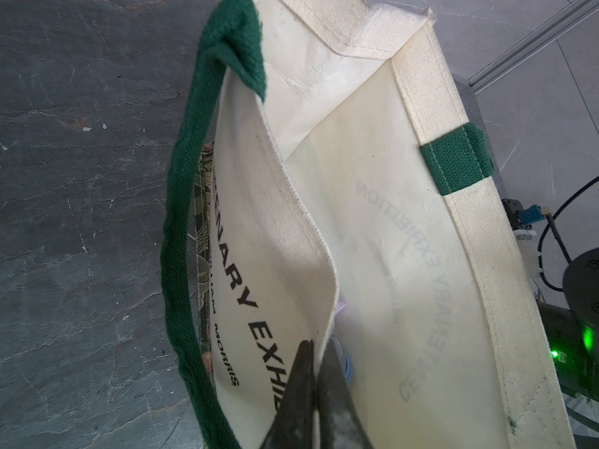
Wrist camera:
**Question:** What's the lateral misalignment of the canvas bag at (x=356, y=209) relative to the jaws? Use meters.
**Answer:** 0.038 right

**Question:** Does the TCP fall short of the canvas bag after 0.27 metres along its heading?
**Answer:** no

